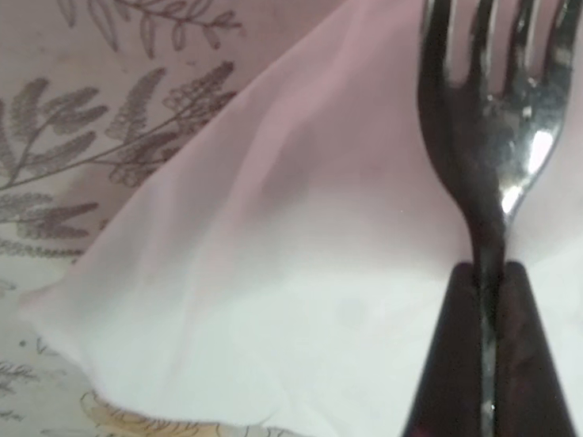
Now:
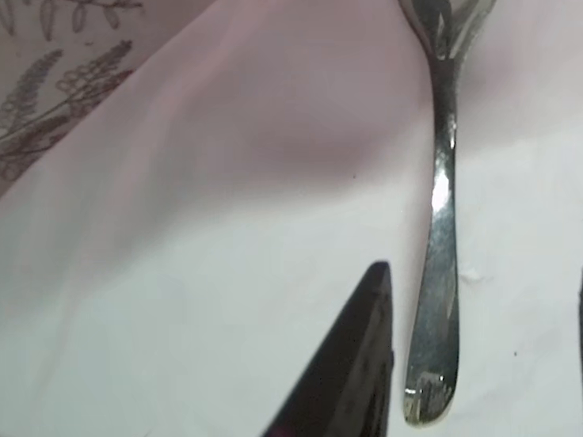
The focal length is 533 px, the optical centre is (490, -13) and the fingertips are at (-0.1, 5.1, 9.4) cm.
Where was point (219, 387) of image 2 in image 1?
[342, 390]
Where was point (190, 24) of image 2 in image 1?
[293, 47]
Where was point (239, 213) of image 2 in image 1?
[359, 237]
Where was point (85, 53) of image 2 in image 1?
[187, 72]
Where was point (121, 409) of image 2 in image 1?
[249, 393]
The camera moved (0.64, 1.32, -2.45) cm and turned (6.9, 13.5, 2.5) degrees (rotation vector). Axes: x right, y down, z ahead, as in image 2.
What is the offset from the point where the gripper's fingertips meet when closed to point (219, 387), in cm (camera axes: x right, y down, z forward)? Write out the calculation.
Match in image 1: (342, 390)
Lens distortion: small
Corrected for the turn = (342, 390) rotated by (-6.9, -13.5, -2.5) degrees = (191, 565)
Disparity in y = 565 - 387 = 178 px
Pixels from centre = 565 - (-13) = 578 px
Depth = (focal length * move down - pixels from centre * move ahead) / disparity = (533 * 1.32 - 578 * (-2.45)) / 178 = (703.56 - (-1416.1)) / 178 = 2119.66 / 178 = 11.9 cm
Right of the camera ~ -6.0 cm
Down from the camera ~ 8.4 cm
From the fingertips = (right, down, depth) - fingertips = (-6.0, 8.4, 11.9) - (-0.1, 5.1, 9.4) = (-5.9, 3.3, 2.5) cm
Would the fingertips close on that exact spot? no
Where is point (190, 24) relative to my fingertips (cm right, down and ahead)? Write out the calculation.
Match in image 1: (293, 47)
Lens distortion: small
Corrected for the turn = (293, 47) rotated by (-6.9, -13.5, -2.5) degrees = (131, 139)
Disparity in y = 139 - 24 = 115 px
Pixels from centre = 139 - (-13) = 152 px
Depth = (focal length * move down - pixels from centre * move ahead) / disparity = (533 * 1.32 - 152 * (-2.45)) / 115 = (703.56 - (-372.4)) / 115 = 1075.96 / 115 = 9.4 cm
Right of the camera = (x - centre x) * depth / focal length = (190 - 490) * 9.4 / 533 = -5.3 cm
Down from the camera = (y - centre y) * depth / focal length = (24 - (-13)) * 9.4 / 533 = 0.7 cm
From the fingertips = (right, down, depth) - fingertips = (-5.3, 0.7, 9.4) - (-0.1, 5.1, 9.4) = (-5.2, -4.4, 0.0) cm
Would the fingertips close on that exact spot? no
